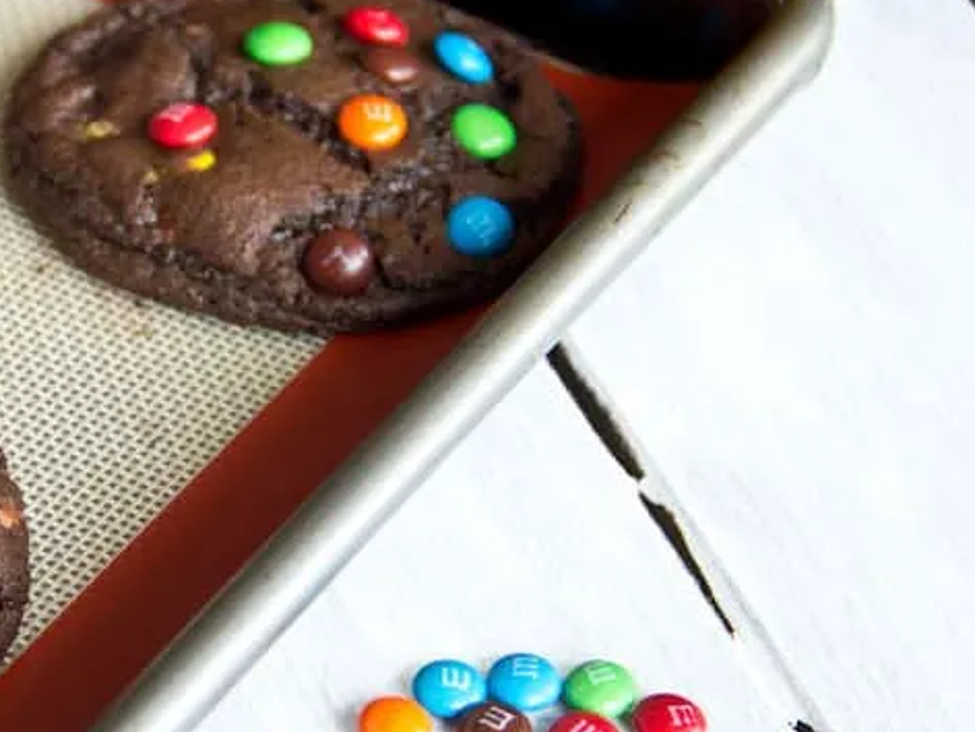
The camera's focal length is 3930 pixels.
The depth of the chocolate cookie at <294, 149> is 28 inches.
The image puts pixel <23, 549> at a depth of 26 inches.
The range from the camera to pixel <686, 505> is 27 inches.
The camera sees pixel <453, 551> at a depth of 27 inches.
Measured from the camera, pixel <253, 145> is 28 inches away.
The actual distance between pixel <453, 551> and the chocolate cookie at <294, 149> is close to 3 inches.
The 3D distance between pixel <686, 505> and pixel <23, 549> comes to 5 inches.
